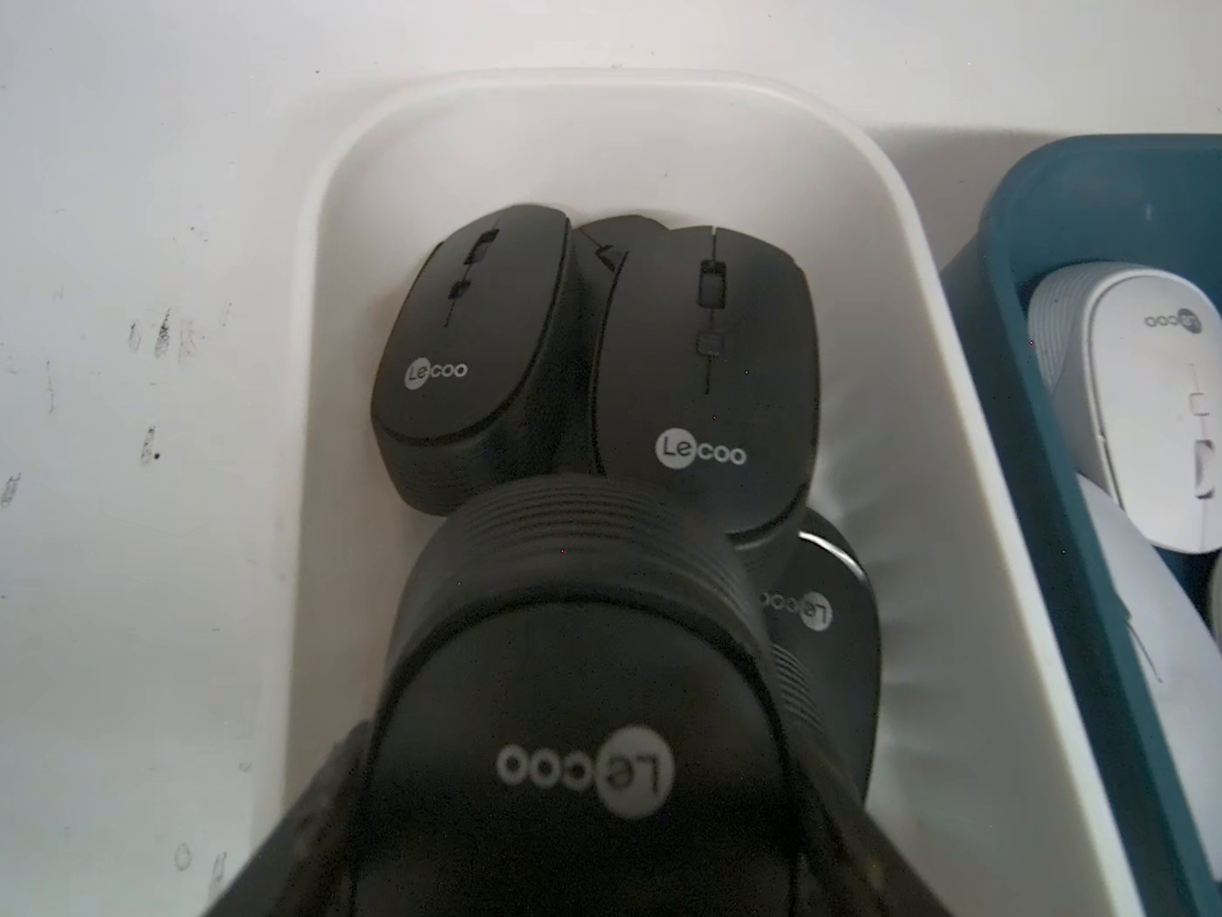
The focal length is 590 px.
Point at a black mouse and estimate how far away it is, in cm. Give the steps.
Pixel: (703, 383)
Edges: (592, 377), (817, 422)
Span in the image = sqrt((817 - 592)**2 + (422 - 377)**2) = 229 px
True span ~ 5.6 cm
Depth = focal length * true span / span in the image = 590 * 5.6 / 229 = 14.4 cm
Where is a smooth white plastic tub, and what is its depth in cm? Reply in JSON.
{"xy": [680, 147], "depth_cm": 18.7}
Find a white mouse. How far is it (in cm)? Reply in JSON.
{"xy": [1134, 347], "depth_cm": 19.3}
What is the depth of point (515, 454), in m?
0.158
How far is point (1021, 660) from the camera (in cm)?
12.6
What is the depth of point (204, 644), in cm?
17.3
